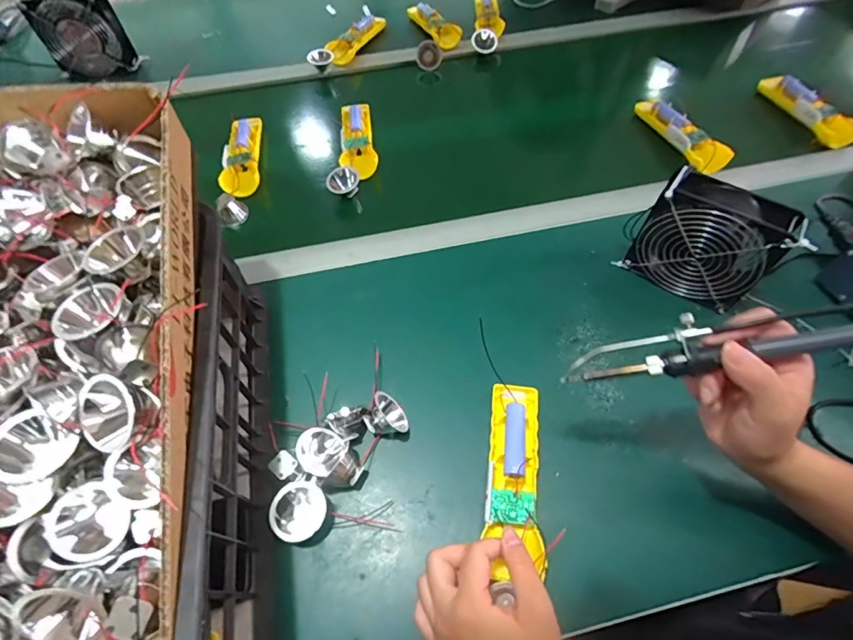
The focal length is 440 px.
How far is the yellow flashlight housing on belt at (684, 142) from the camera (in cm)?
63.7
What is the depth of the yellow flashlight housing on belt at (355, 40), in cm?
81.0
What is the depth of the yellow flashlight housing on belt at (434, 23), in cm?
83.8
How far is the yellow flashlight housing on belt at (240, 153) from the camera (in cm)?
63.8
